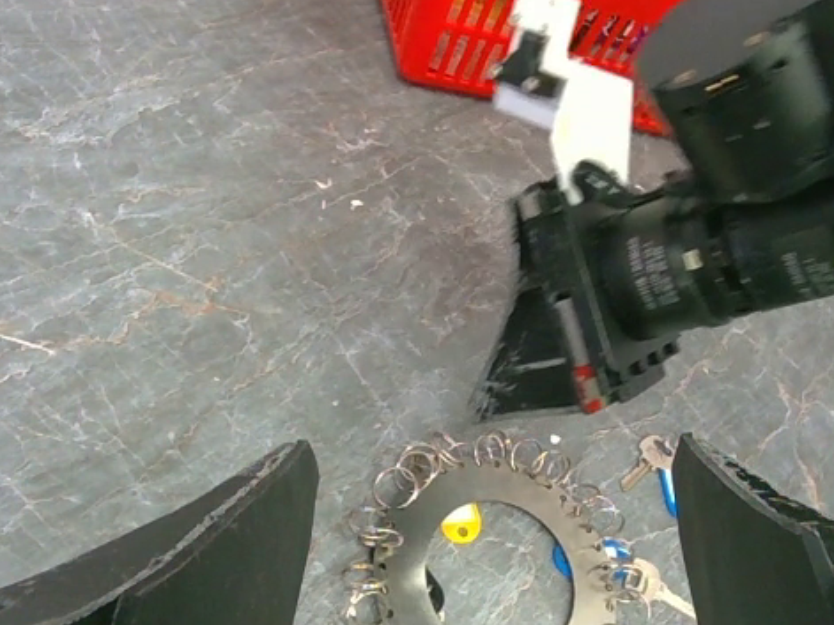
If you listed the objects in the order a Hebrew reader scans a line, which comes first, the yellow tag @ x=463, y=523 or the key @ x=650, y=585? Answer: The key
Reading the objects left to right like words in a sentence, does the key @ x=650, y=585 come after or before the yellow tag @ x=463, y=523? Answer: After
